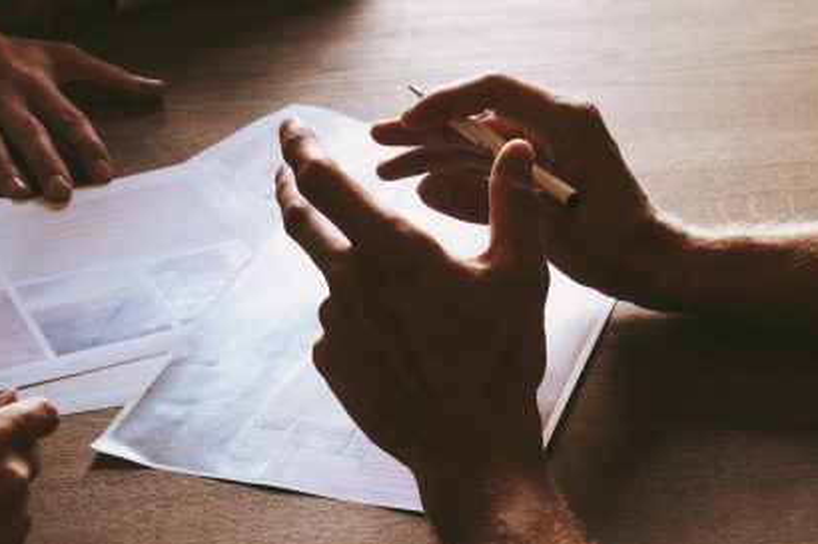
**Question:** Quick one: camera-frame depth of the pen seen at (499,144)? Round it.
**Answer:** Close to 91 cm.

